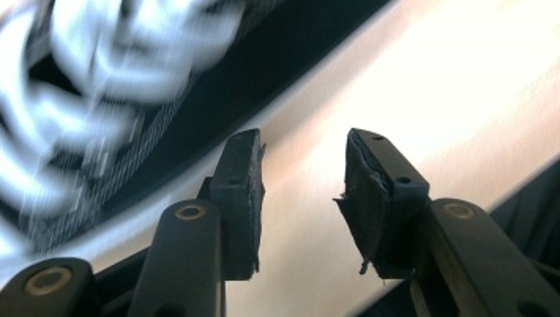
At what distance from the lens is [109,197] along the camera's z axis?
0.160 m

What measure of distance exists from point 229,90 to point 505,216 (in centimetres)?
26.5

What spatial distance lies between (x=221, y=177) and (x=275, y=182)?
3.44 inches

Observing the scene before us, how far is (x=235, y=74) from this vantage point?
0.159 metres

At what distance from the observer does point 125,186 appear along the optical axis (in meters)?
0.160

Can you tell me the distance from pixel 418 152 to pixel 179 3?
0.136 meters

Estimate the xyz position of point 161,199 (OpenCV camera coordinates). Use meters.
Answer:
(-0.057, 0.020, 0.163)

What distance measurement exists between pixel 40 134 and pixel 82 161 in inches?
0.83

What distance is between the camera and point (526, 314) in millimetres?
52

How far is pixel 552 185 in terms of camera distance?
28.3cm

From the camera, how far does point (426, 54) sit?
17.1 centimetres

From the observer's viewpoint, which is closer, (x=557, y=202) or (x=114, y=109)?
(x=114, y=109)

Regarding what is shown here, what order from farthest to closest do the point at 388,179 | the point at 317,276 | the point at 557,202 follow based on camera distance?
the point at 557,202
the point at 317,276
the point at 388,179

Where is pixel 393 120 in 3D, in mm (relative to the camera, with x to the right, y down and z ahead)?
(57, -19, 173)

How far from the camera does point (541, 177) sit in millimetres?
281

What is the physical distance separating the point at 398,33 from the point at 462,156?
73 mm

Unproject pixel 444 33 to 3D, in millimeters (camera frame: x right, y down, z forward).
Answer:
(82, -62, 170)

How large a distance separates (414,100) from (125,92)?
0.455ft

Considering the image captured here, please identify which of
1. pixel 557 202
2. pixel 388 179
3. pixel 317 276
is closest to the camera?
pixel 388 179

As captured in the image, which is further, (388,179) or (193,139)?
(193,139)

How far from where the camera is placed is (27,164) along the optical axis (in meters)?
0.153

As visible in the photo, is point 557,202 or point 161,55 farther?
point 557,202

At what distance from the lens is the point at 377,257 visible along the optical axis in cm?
8.5
